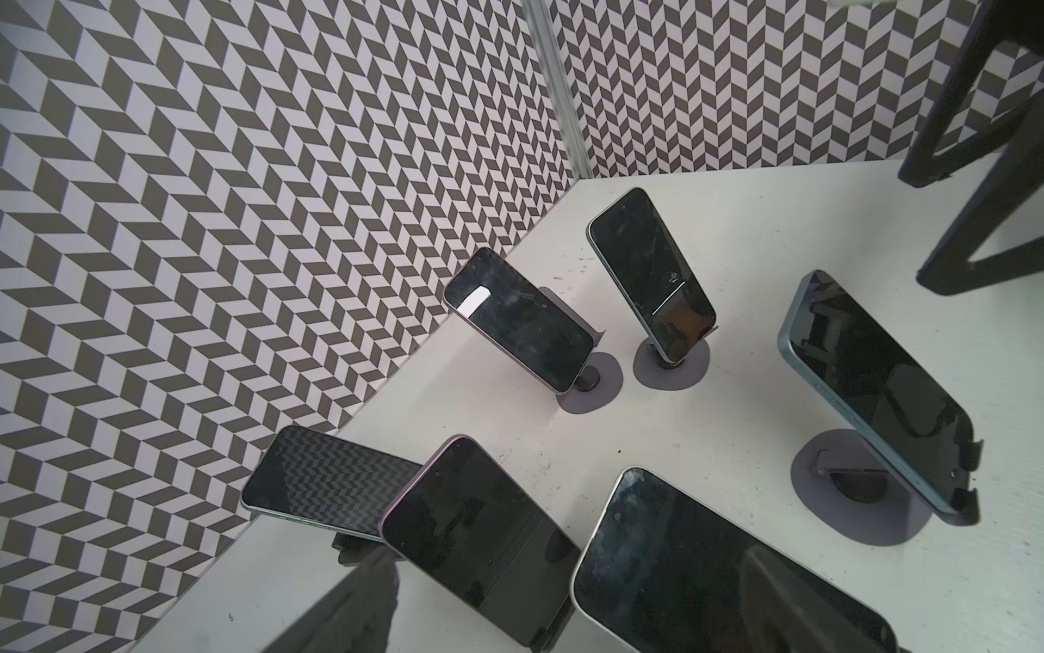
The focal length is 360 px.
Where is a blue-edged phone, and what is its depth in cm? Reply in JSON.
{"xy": [843, 352], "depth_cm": 21.9}
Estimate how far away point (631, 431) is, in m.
0.379
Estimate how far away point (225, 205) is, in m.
0.425
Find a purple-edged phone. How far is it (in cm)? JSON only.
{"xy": [462, 522], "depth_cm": 23.2}
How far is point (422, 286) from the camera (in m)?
0.637
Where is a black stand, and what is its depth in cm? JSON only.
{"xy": [846, 484], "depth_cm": 28.1}
